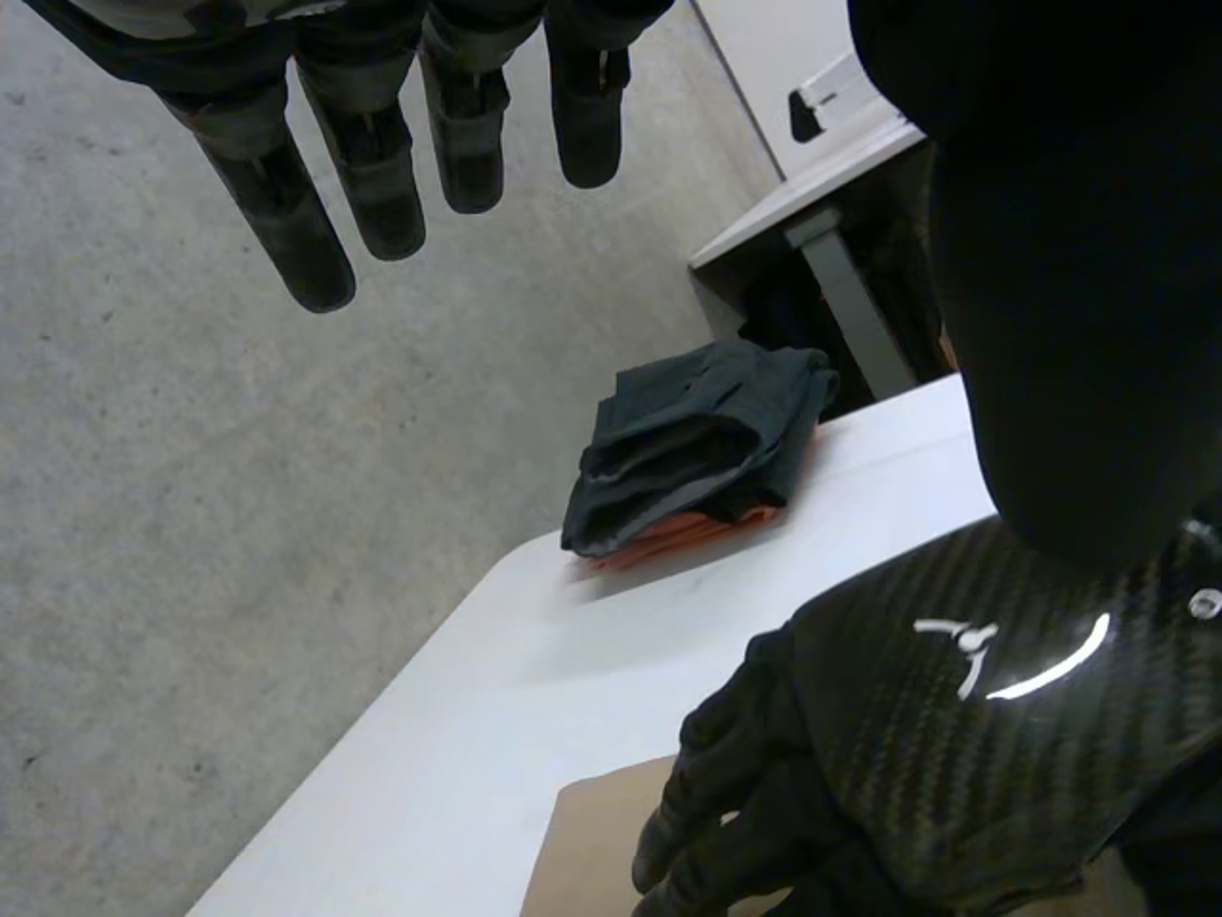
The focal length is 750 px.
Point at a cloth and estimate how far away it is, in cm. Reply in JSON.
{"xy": [711, 419], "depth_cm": 57.0}
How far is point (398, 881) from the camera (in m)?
0.45
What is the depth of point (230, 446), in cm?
73.5
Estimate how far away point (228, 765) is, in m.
0.64
